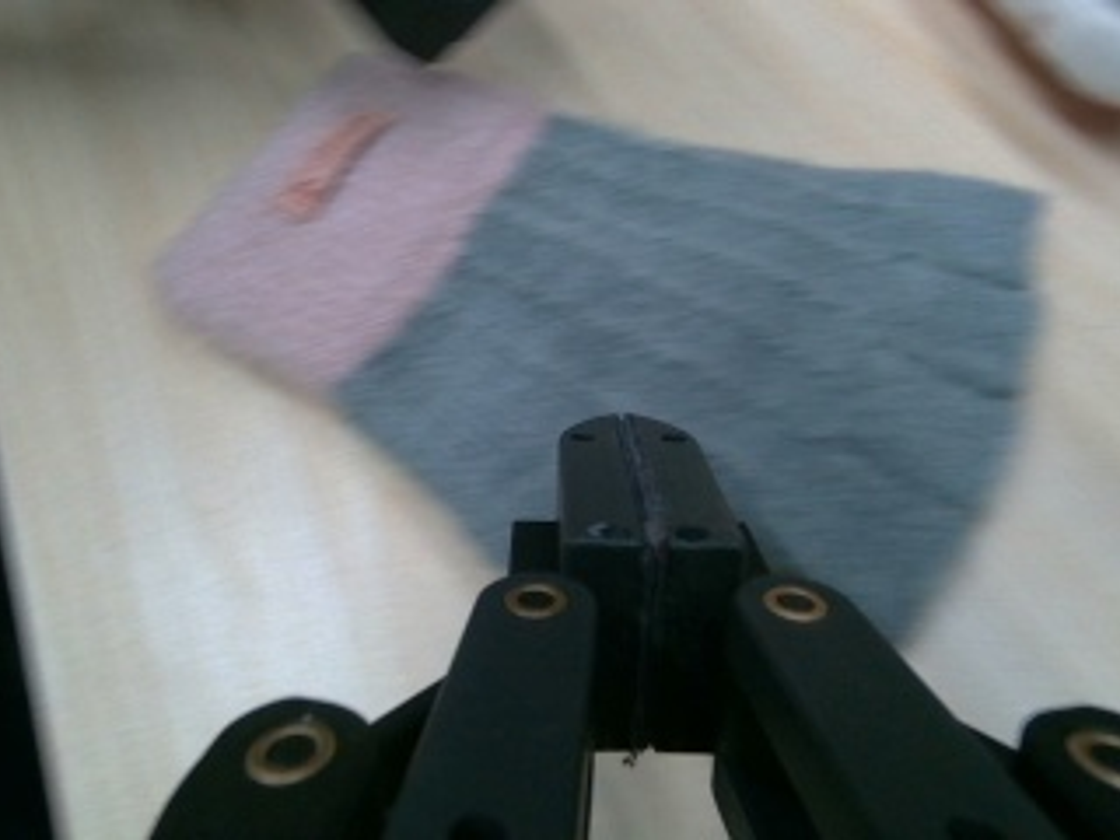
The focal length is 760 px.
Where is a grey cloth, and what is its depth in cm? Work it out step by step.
Location: (778, 306)
Endpoints: (420, 311), (1011, 422)
Size in the image = √((1011 − 420)² + (422 − 311)²) = 601 px
True size ≈ 11.3 cm
Depth = focal length × true size ÷ size in the image = 760 × 11.3 ÷ 601 = 14.3 cm
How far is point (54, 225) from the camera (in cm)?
18.1
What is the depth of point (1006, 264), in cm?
14.8
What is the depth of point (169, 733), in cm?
12.6
